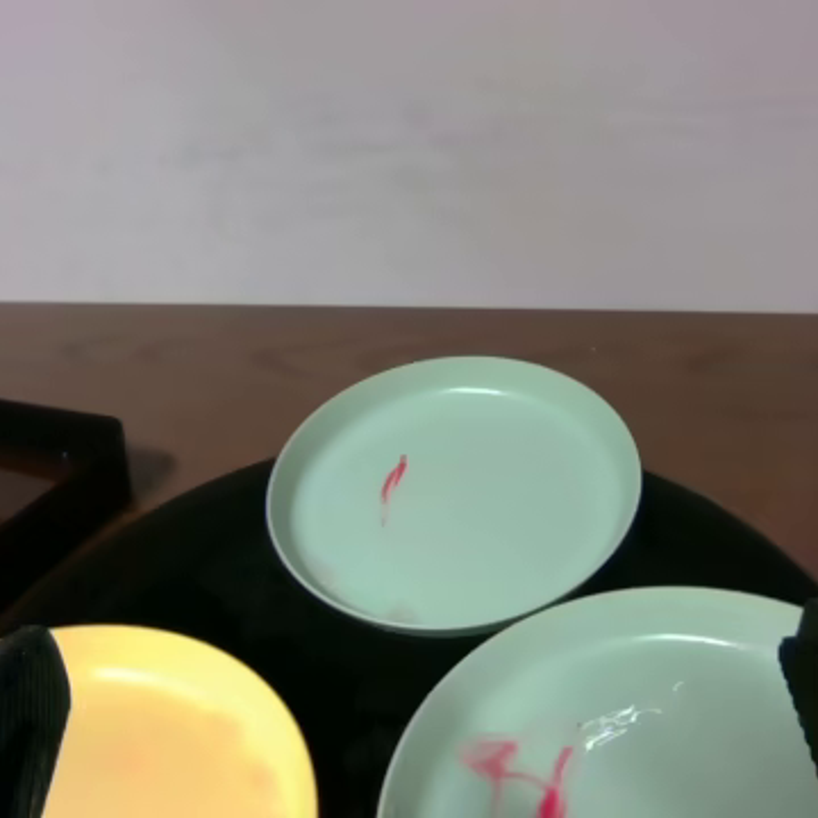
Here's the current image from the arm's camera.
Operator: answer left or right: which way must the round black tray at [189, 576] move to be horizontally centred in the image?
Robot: Right
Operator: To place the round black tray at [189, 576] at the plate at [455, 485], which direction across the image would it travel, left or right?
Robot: Right
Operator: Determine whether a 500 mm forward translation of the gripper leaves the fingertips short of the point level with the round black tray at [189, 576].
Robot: No
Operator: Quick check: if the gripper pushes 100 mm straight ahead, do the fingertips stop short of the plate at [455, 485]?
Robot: Yes
